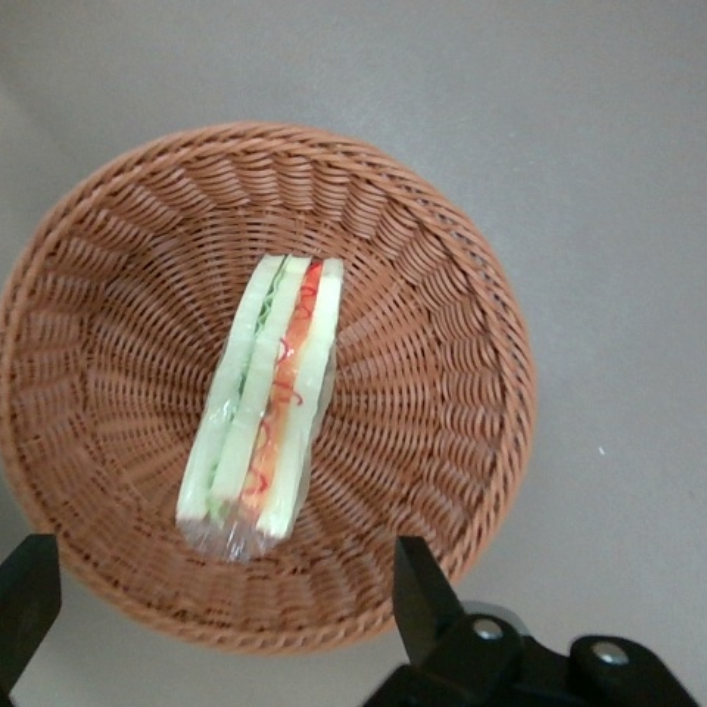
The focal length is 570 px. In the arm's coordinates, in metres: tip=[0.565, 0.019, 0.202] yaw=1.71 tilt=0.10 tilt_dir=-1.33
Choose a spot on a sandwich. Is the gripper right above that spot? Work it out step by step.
Sandwich: at (267, 405)
Going straight down, the gripper lands at: (264, 448)
Gap right in the picture ≈ 0.000 m
Gap up in the picture ≈ 0.015 m
Picture right, in the arm's axes = (cos(yaw), sin(yaw)) = (cos(1.71), sin(1.71)) = (-0.139, 0.990)
Picture up, in the arm's axes = (-sin(yaw), cos(yaw)) = (-0.990, -0.139)
Move = gap right × picture right + gap up × picture up = 0.000 × (-0.139, 0.990) + 0.015 × (-0.990, -0.139) = (-0.015, -0.002) m
New position = tip + move = (0.565, 0.019) + (-0.015, -0.002) = (0.550, 0.017) m
Distance to move = √((-0.015)² + (-0.002)²) = 0.015 m
Lined up (within 0.02 m)? 0.015 < 0.02, so yes
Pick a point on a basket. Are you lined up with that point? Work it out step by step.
Basket: at (93, 370)
Going straight down, the gripper lands at: (264, 448)
Gap right in the picture ≈ -0.117 m
Gap up in the picture ≈ 0.014 m
Picture right, in the arm's axes = (cos(yaw), sin(yaw)) = (cos(1.71), sin(1.71)) = (-0.139, 0.990)
Picture up, in the arm's axes = (-sin(yaw), cos(yaw)) = (-0.990, -0.139)
Move = gap right × picture right + gap up × picture up = -0.117 × (-0.139, 0.990) + 0.014 × (-0.990, -0.139) = (0.002, -0.118) m
New position = tip + move = (0.565, 0.019) + (0.002, -0.118) = (0.567, -0.099) m
Distance to move = √(0.002² + (-0.118)²) = 0.118 m
Lined up (within 0.02 m)? 0.118 ≥ 0.02, so no
